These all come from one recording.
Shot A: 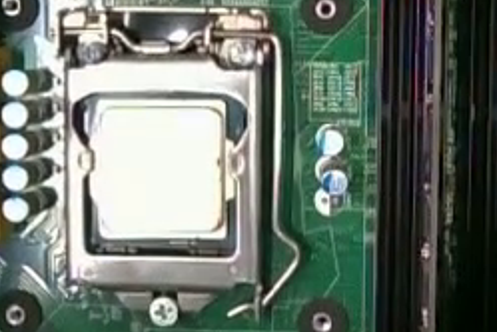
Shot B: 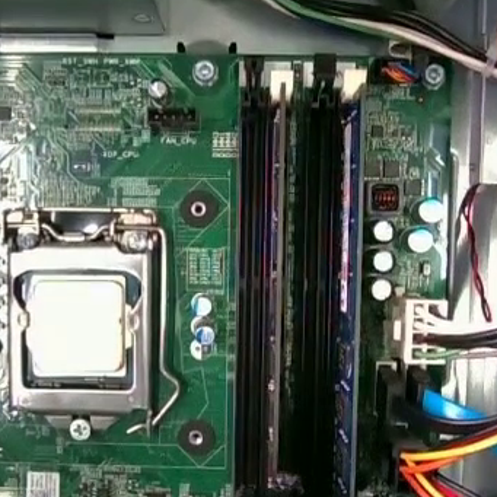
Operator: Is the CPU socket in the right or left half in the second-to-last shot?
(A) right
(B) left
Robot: B
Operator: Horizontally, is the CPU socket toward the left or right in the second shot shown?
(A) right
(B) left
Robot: B
